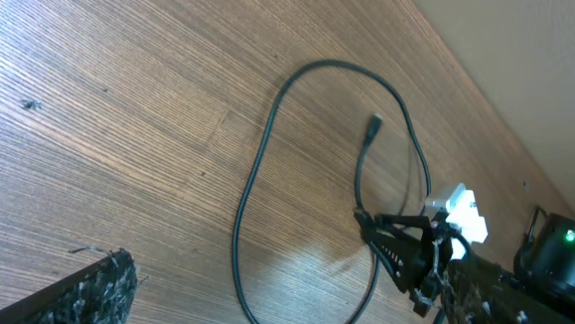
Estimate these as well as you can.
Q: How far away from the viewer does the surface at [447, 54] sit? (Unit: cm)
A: 48.3
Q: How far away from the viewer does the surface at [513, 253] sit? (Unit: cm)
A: 61.4
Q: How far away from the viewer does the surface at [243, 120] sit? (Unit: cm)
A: 31.6
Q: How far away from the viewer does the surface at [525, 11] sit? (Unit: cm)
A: 38.7
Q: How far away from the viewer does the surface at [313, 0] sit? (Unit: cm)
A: 35.4
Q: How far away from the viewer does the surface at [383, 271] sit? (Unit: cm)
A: 42.5
